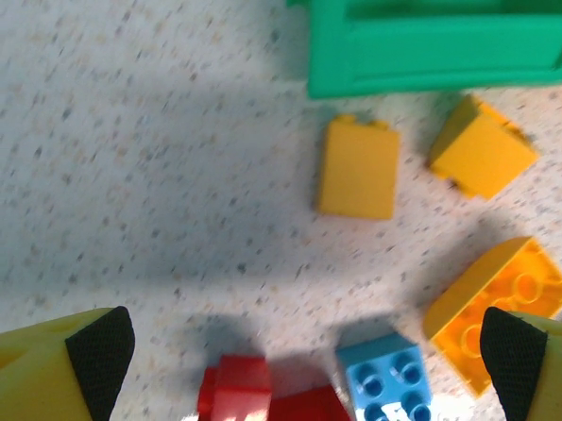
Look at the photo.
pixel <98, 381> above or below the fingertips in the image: Below
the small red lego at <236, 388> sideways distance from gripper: Left: 2.4 centimeters
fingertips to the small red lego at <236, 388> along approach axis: 1.4 centimeters
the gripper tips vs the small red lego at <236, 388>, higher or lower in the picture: Higher
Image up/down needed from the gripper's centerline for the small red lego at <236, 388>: Down
